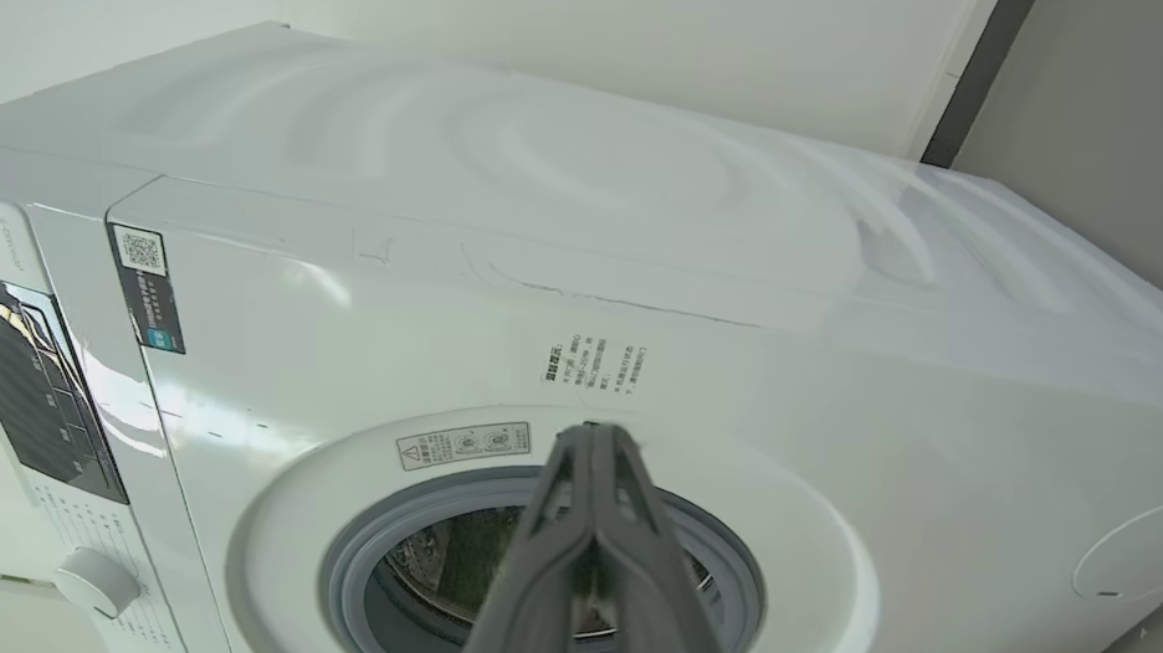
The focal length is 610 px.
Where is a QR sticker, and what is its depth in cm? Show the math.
Pixel: (147, 287)
Opposite edges: (133, 228), (164, 351)
Size in pixels = sqrt((164 - 133)^2 + (351 - 228)^2) = 127 px
Real size ≈ 6.3 cm
Distance from the camera = focal length * real size / size in pixels = 610 * 6.3 / 127 = 30.3 cm
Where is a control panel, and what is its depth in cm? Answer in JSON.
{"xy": [25, 379], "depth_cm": 33.7}
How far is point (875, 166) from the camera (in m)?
0.681
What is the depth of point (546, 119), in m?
0.536
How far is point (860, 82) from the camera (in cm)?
78.5
